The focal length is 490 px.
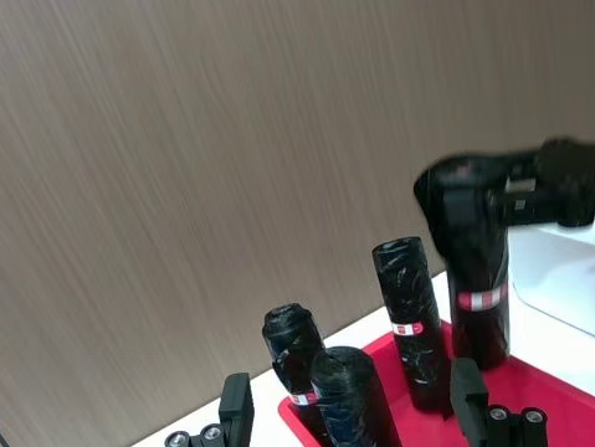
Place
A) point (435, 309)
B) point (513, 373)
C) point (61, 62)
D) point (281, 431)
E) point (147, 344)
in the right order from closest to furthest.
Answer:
1. point (513, 373)
2. point (435, 309)
3. point (61, 62)
4. point (281, 431)
5. point (147, 344)

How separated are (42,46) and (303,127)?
27.1 centimetres

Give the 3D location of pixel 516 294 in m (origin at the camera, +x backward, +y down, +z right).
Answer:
(-0.584, 0.088, 0.269)

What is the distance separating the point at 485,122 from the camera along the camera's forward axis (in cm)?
67.4

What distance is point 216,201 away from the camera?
55.1 cm

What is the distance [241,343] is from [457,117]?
0.41 m

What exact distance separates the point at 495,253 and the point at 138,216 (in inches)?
14.38

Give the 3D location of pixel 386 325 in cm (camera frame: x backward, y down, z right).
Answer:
(-62.2, 13.1, 11.5)

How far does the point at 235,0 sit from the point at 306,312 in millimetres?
338

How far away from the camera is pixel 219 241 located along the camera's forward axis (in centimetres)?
56.1

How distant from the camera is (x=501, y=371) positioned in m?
0.40

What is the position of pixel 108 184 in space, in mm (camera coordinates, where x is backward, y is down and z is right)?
(-506, -39, -190)

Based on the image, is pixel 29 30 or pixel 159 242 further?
pixel 159 242

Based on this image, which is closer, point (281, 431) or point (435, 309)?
point (435, 309)

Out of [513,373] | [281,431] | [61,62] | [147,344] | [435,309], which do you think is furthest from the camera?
[147,344]

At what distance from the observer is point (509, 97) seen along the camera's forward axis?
683mm

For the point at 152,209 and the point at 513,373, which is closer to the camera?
the point at 513,373

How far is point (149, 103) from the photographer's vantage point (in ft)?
1.66

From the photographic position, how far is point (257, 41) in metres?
0.54

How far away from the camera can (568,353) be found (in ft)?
1.53

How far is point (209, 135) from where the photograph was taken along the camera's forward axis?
535mm

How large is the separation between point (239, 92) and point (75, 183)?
0.627 ft

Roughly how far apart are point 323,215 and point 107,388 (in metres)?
0.31
